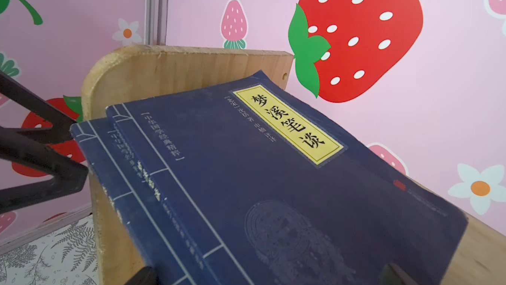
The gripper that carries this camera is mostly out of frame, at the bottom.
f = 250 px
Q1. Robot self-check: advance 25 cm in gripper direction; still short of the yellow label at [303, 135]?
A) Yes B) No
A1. B

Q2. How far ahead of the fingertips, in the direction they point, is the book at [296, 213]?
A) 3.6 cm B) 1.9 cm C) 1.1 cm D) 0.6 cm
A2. A

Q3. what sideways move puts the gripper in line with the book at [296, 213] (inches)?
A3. Right: 0.6 in

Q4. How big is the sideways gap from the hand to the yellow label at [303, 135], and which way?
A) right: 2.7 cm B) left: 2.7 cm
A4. A

